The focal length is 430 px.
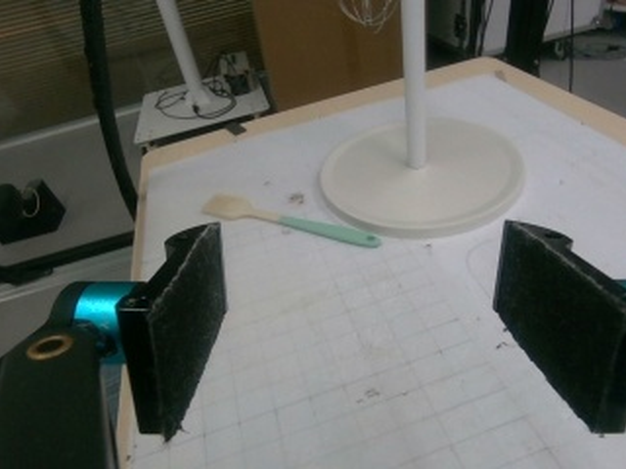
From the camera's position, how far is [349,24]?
1756 millimetres

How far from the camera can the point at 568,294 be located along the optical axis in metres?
0.078

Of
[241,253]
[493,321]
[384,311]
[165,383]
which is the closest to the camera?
[165,383]

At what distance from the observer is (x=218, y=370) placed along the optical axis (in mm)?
312

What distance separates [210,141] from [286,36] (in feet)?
4.377

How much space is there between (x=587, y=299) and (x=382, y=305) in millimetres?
261

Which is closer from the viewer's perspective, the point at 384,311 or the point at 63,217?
the point at 384,311

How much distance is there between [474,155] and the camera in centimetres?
44.4

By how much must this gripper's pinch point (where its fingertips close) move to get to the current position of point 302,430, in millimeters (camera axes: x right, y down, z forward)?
(-17, 117, 154)

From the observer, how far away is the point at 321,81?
189.3 centimetres

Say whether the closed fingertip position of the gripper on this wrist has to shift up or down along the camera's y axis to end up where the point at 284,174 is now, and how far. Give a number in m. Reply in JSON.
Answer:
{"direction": "up", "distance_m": 0.077}

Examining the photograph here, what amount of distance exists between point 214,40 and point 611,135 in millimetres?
2410

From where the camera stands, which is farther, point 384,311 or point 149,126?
point 149,126

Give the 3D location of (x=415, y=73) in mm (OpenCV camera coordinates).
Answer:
(92, -145, 379)

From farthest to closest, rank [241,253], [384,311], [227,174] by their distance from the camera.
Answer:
[227,174]
[241,253]
[384,311]

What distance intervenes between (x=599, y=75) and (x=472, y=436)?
2295mm

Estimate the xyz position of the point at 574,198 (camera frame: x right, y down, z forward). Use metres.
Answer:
(0.240, -0.033, 0.385)

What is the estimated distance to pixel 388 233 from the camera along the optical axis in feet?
1.270

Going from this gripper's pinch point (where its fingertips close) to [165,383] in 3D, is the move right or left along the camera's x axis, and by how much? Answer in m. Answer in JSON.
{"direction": "left", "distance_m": 0.035}

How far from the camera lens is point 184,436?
10.91 inches

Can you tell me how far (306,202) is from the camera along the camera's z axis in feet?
1.489

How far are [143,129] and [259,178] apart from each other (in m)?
1.869

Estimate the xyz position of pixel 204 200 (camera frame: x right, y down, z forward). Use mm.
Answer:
(-125, -40, 492)

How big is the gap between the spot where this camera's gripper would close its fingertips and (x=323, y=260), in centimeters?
26.9

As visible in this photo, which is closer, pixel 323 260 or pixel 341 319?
pixel 341 319

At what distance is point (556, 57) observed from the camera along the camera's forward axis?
2.184 meters

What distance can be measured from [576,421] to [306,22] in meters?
1.788
